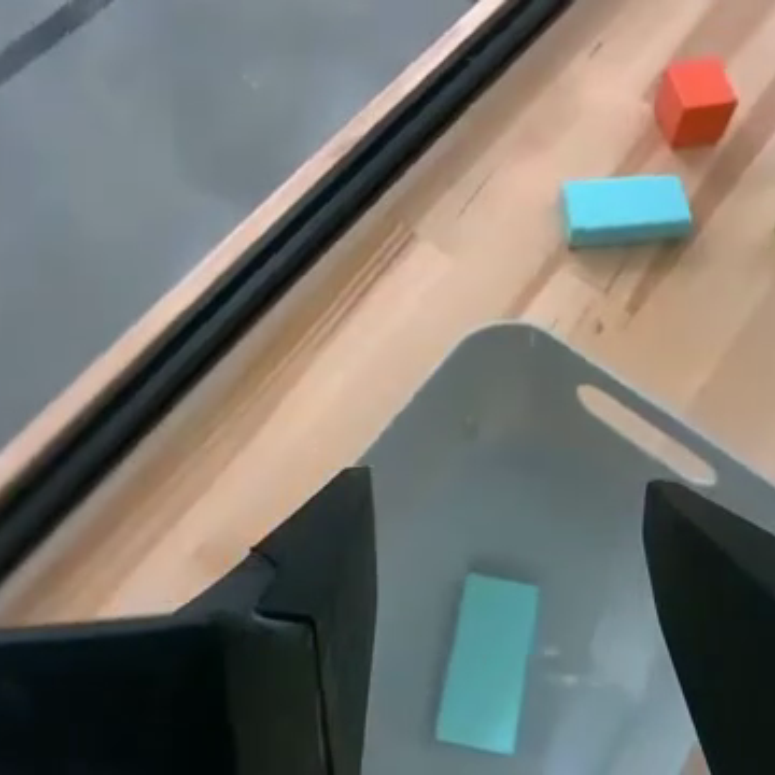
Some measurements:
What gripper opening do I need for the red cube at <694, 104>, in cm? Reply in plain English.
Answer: Edge to edge, the red cube at <694, 104> spans 4.1 cm.
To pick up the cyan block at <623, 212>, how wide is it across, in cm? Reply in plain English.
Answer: A gripper closing on the cyan block at <623, 212> needs an opening of about 3.4 cm.
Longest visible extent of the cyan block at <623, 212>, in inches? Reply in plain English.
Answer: Taking its longest dimension, the cyan block at <623, 212> measures about 2.4 in.
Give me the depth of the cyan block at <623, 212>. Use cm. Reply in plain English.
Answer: The camera is separated from the cyan block at <623, 212> by 34.0 cm.
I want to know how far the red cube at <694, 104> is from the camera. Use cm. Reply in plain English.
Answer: The red cube at <694, 104> lies at roughly 35.0 cm from the camera.
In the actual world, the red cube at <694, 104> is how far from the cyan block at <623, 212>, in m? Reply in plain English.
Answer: The vector from the red cube at <694, 104> to the cyan block at <623, 212> has a length of 0.069 m.
